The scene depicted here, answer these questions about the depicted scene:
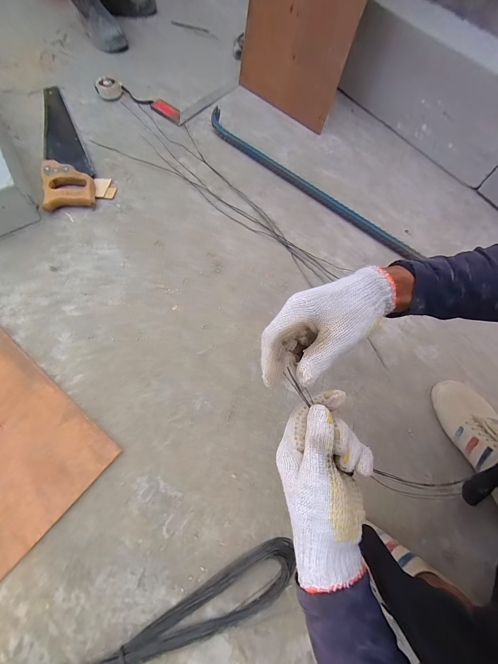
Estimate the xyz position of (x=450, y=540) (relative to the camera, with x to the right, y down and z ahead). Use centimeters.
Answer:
(32.2, 33.4, 44.4)

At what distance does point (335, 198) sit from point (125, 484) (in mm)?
743

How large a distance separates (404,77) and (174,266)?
0.705m

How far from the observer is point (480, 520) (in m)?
0.458

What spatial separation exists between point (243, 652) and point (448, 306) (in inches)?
21.14

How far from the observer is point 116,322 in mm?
580

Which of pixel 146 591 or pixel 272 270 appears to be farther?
pixel 272 270

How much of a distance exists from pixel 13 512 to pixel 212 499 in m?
0.318

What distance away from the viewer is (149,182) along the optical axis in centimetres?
72.5

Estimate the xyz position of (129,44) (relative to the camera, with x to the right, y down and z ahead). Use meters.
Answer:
(-0.406, -0.974, 0.940)

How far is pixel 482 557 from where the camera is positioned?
43.1 cm

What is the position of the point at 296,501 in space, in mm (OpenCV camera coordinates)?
(41, 146, 239)

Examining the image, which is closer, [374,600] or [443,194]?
[374,600]

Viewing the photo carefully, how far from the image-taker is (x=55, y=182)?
703 mm

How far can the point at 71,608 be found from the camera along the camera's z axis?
0.407 m

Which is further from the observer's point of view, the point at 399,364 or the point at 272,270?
the point at 272,270

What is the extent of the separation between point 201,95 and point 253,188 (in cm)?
43.3

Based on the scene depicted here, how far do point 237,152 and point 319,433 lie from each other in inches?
30.92

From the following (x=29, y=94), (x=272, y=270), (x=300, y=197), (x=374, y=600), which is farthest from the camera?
(x=29, y=94)

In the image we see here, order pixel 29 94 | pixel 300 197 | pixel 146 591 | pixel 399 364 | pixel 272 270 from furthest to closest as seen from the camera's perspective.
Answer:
pixel 29 94, pixel 300 197, pixel 272 270, pixel 399 364, pixel 146 591

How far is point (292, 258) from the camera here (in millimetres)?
627

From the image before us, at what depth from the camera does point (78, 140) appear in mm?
786

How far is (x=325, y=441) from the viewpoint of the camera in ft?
0.809
